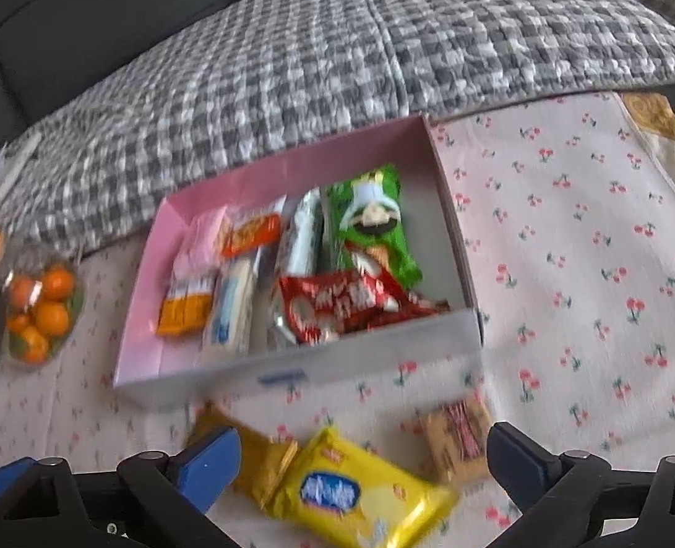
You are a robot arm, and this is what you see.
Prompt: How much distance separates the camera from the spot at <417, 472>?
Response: Approx. 23.0 centimeters.

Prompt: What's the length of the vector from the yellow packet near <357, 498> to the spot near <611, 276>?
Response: Approx. 20.6 centimeters.

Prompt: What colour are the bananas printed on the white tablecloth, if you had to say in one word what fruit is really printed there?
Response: Cherries

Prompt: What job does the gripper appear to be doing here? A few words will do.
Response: Sorting packaged snacks into a box

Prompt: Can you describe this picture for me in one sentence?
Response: A gripper is held over a cherry-patterned cloth with several wrapped snacks on it, next to an open box holding more colourful packets and a container of small orange fruits.

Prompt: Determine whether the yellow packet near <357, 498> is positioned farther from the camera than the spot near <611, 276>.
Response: No.

